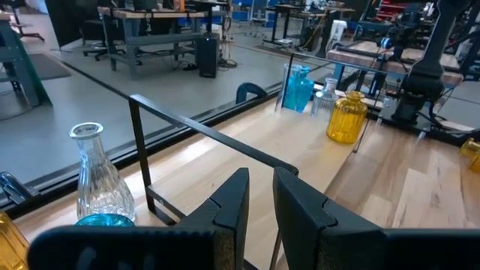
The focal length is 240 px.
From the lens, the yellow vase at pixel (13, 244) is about 9.1 in away.
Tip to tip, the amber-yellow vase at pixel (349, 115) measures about 3.9 in.
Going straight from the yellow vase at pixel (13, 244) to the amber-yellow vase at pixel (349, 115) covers 19.3 in.
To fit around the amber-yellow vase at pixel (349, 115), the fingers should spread 2.3 in.
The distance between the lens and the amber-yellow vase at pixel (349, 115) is 17.6 in.
